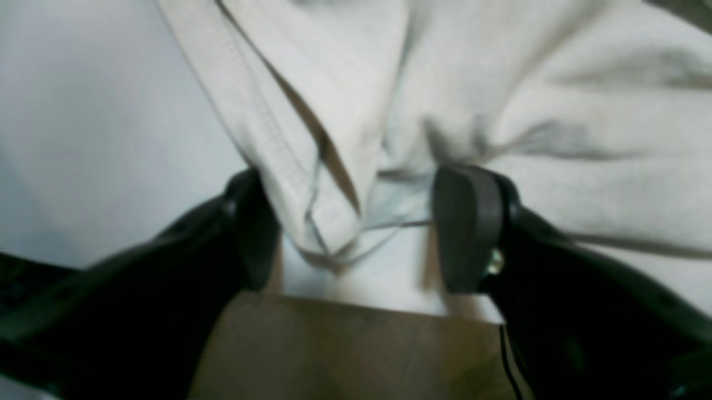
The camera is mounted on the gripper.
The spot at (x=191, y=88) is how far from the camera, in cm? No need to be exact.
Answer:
10 cm
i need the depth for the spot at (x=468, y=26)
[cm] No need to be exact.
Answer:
9 cm
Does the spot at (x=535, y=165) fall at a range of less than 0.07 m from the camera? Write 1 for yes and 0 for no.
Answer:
0
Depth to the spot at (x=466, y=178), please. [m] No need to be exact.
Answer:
0.08 m
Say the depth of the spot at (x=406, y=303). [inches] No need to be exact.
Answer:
5 in
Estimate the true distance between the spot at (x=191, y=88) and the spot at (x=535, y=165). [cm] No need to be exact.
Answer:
12 cm
